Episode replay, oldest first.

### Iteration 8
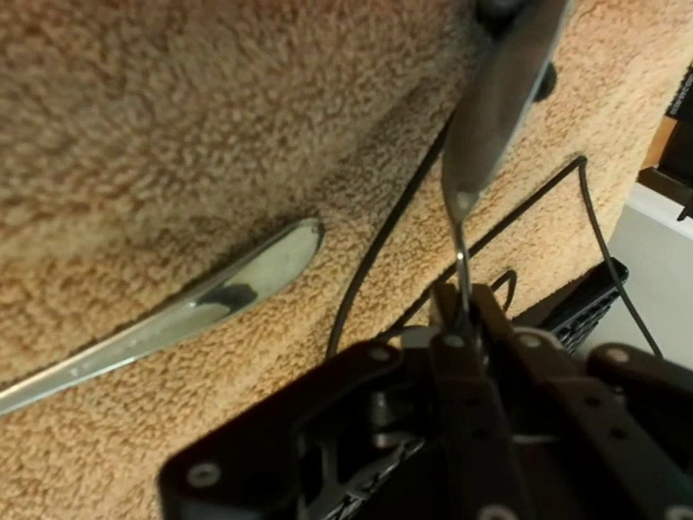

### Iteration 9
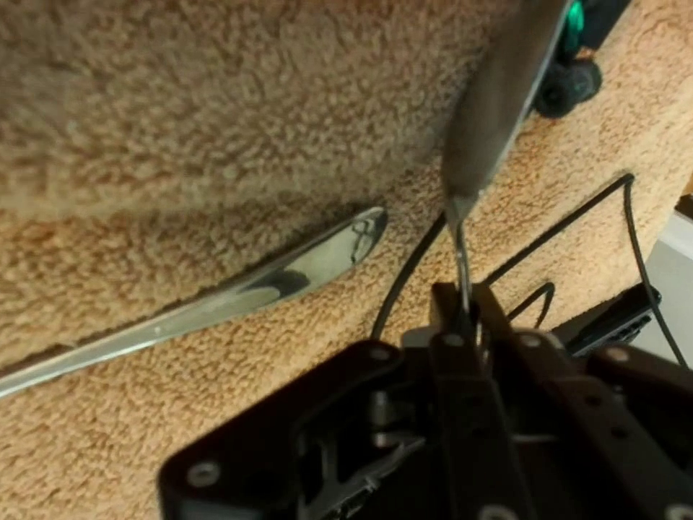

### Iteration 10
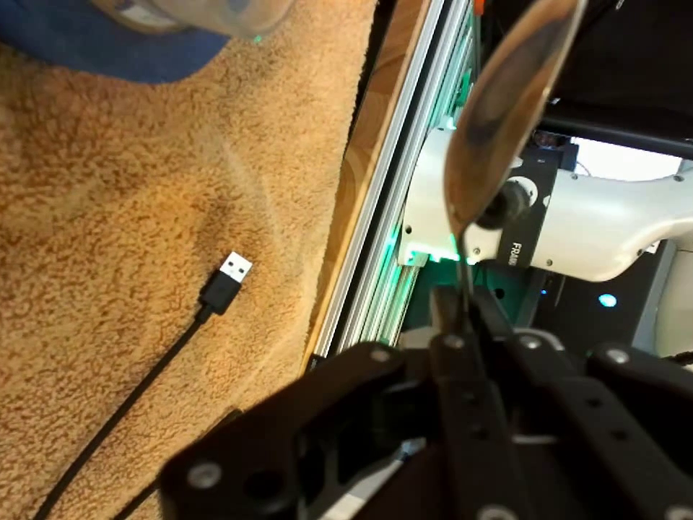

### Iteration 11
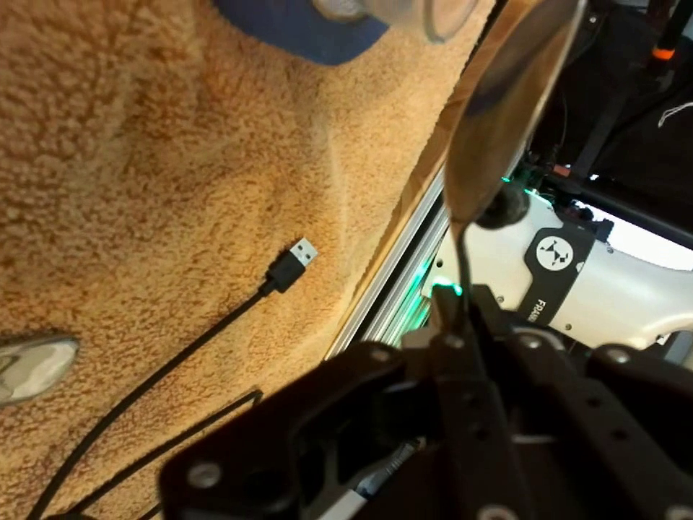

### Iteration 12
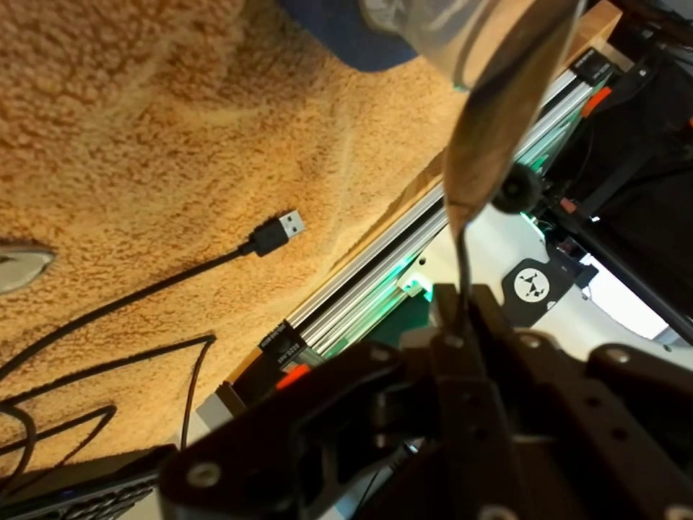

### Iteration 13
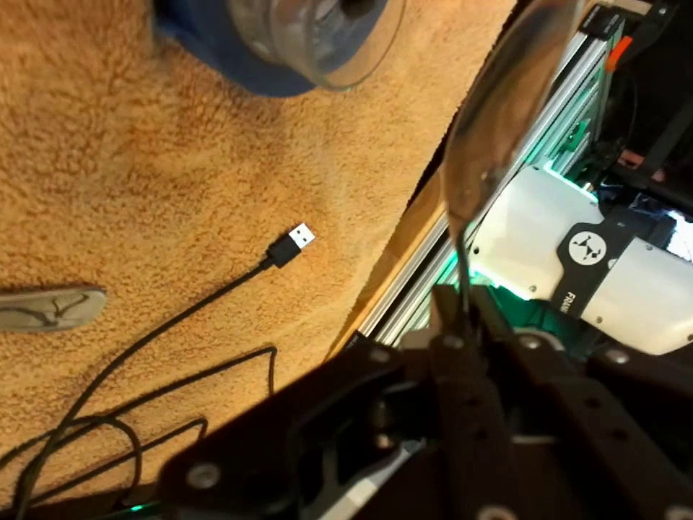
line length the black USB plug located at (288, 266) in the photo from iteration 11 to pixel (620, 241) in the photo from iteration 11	70.5 cm.
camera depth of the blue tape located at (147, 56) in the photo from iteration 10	14.5 cm.
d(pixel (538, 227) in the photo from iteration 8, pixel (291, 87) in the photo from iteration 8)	20.0 cm.
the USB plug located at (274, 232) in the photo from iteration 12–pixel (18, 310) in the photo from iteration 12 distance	12.0 cm.
